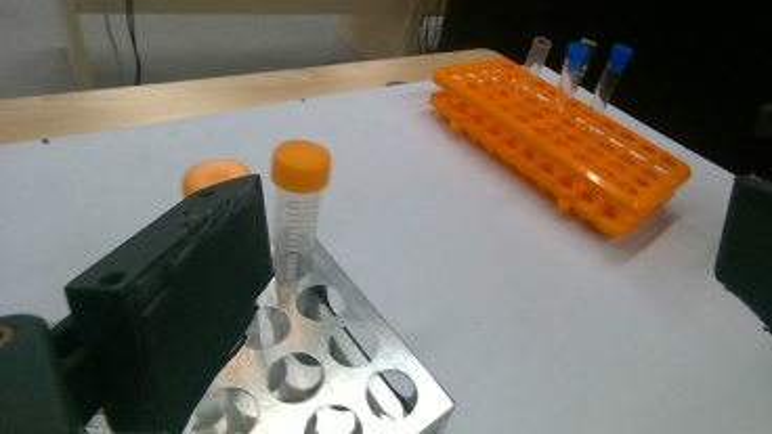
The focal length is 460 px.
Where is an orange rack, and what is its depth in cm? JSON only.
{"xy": [609, 177], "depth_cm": 37.8}
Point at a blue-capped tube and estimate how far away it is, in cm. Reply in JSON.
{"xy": [622, 51], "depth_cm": 38.4}
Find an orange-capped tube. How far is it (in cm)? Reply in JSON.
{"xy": [301, 156], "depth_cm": 16.4}
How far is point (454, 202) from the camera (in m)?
0.38
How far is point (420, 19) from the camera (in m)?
1.93
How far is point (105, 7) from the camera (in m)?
1.27
